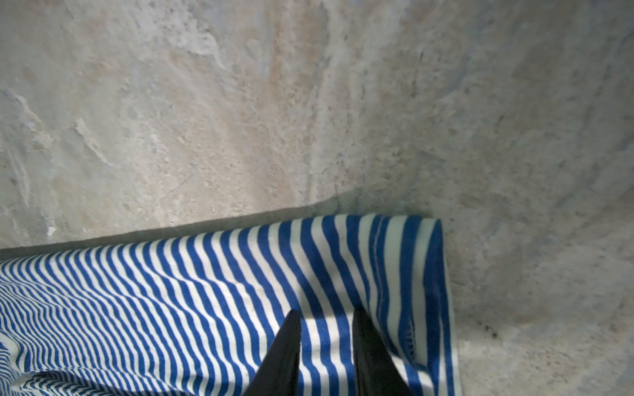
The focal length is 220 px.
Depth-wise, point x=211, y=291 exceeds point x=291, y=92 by 34mm.
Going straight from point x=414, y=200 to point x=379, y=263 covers 24mm.
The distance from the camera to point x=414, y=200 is 76mm.
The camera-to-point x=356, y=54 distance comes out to 67mm.
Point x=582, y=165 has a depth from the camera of 61mm.
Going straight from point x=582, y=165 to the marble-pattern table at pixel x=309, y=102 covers 80mm.
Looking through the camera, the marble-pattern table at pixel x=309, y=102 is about 75mm away.
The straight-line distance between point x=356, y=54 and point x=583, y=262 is 92mm.
